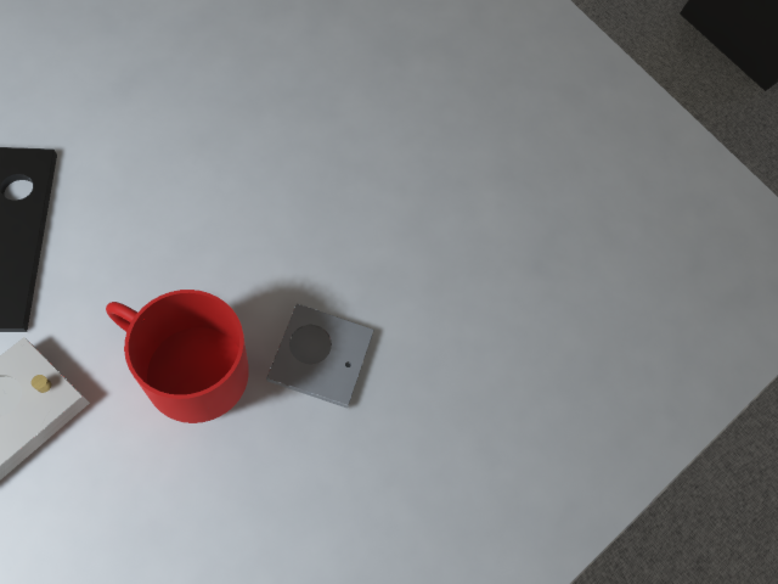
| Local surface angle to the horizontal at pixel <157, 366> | 0° |
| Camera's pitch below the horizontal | 65° |
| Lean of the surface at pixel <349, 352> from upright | 90° |
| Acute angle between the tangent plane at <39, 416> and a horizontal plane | 0° |
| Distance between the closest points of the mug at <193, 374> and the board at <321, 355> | 17 mm |
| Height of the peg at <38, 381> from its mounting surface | 12 mm |
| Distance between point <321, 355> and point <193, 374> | 113 mm |
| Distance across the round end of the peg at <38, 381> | 12 mm |
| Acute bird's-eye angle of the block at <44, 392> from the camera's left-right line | 49° |
